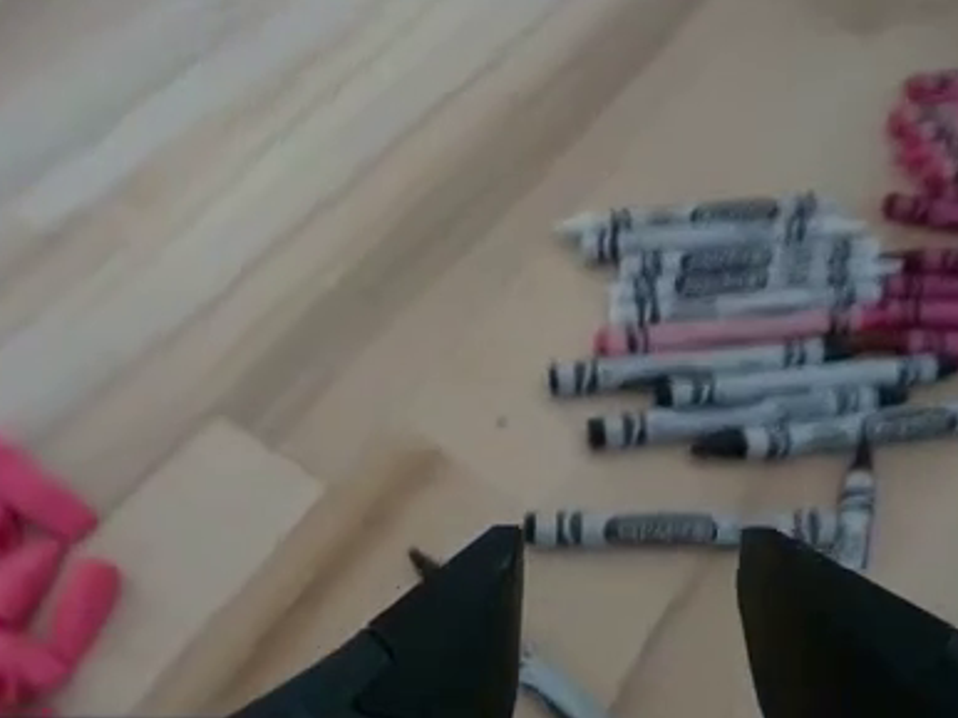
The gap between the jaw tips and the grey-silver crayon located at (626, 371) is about 12cm.
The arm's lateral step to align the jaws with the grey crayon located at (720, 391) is 3cm to the right.
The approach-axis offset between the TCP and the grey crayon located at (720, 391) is 12cm.
